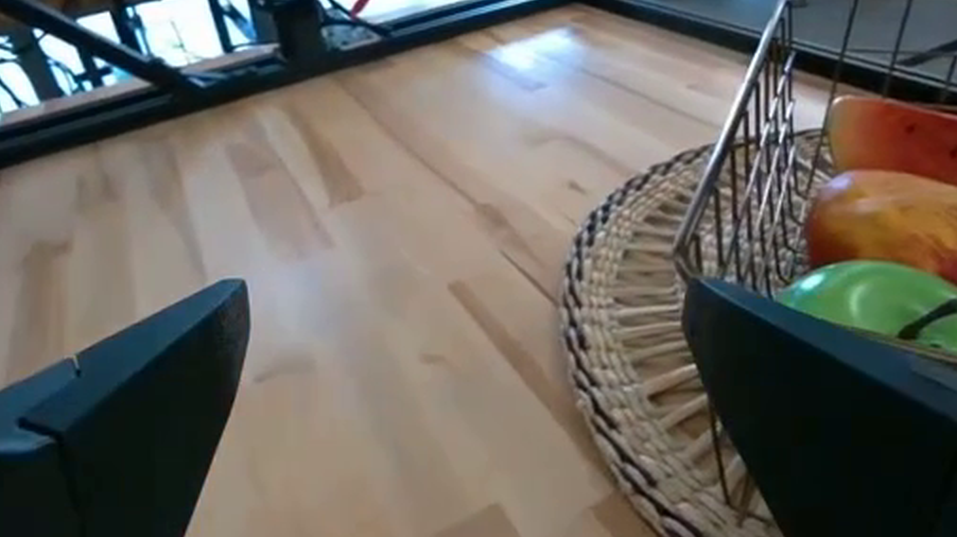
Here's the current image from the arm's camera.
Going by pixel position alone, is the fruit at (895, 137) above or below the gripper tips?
Above
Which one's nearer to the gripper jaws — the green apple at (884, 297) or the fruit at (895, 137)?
The green apple
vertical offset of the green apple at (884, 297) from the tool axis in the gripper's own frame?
Down by 0.044 m
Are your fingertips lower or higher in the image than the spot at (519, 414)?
Higher
